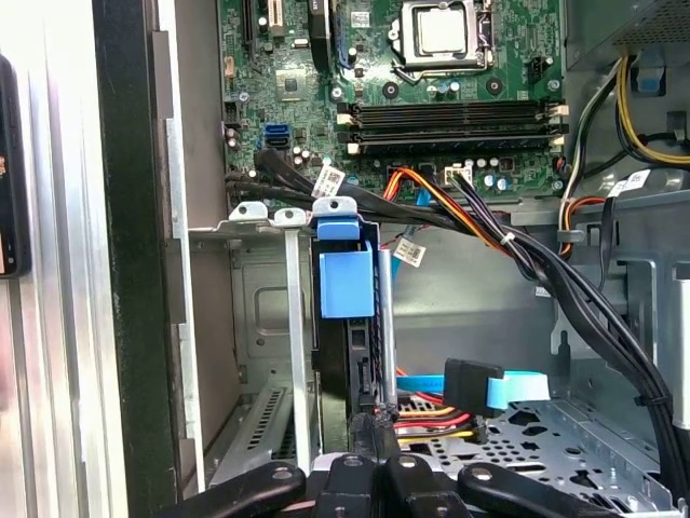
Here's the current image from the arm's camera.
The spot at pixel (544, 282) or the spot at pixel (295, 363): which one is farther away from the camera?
The spot at pixel (544, 282) is the farther one.
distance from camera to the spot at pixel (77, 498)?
0.331 metres from the camera.
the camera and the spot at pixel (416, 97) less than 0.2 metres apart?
Nope
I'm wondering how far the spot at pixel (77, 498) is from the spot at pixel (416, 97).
About 0.403 metres, straight-line.
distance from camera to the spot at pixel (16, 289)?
Estimated at 0.326 metres.
